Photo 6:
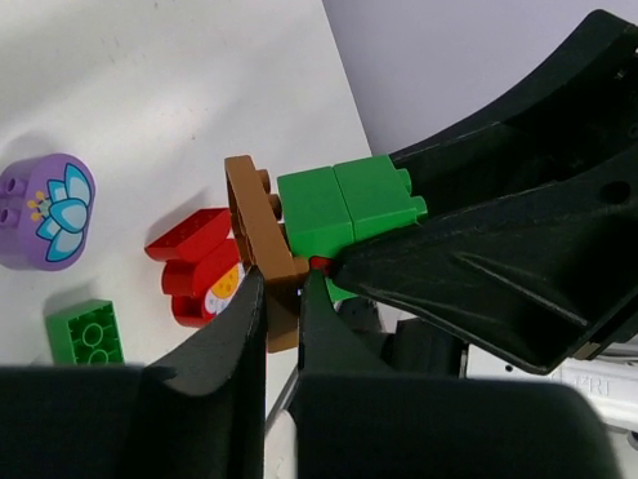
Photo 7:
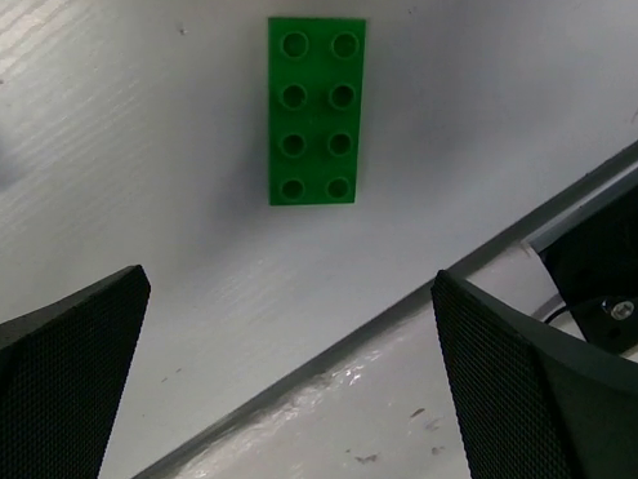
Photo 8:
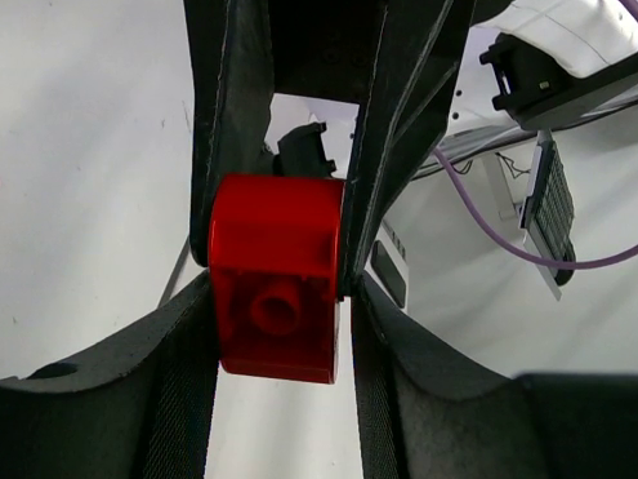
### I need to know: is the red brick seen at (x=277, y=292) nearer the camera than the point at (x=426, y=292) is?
yes

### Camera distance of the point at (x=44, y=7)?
44.9 centimeters or so.

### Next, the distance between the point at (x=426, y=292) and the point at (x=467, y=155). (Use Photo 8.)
It comes to 57.6 centimeters.

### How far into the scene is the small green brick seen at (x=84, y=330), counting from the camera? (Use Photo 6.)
It's 28.6 centimeters away.

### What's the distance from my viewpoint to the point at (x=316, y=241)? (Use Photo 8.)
11.8 centimeters or so.

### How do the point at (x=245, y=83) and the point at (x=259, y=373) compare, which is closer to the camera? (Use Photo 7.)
The point at (x=245, y=83), it seems.

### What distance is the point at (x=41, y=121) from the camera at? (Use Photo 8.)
Roughly 41.9 centimeters from the viewpoint.

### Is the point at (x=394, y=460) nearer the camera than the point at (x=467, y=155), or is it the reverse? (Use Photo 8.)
Closer: the point at (x=394, y=460)

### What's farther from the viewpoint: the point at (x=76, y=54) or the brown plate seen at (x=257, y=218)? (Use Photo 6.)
My answer is the point at (x=76, y=54).

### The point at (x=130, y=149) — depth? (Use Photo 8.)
About 50.4 centimeters from the camera.

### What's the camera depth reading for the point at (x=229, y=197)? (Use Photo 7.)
Looks like 18.6 centimeters.

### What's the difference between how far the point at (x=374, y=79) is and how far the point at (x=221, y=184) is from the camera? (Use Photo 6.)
22.7 centimeters.

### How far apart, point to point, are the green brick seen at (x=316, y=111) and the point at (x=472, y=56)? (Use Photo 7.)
Somewhere around 6.1 centimeters.

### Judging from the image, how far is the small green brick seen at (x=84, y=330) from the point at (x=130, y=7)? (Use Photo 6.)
Straight line: 22.0 centimeters.

